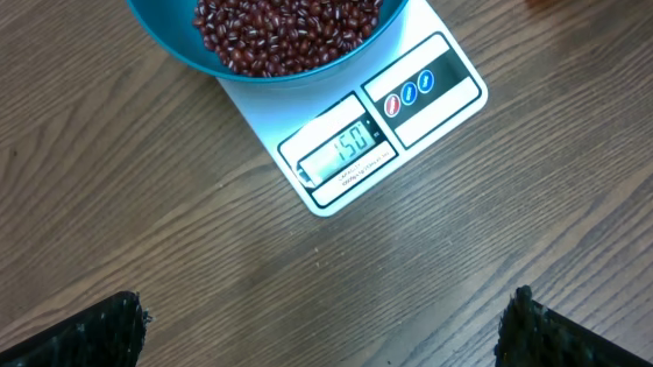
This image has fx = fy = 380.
Question: Are my finger tips less than 38 centimetres off from the display at (348,146)?
Answer: yes

Question: From the wrist camera, does the scale at (421,98) show up left or right of the gripper?
Answer: right

Question: how much further does the gripper need to advance to be level with the scale at (421,98)
Give it in centimeters.
Answer: ~19.4 centimetres

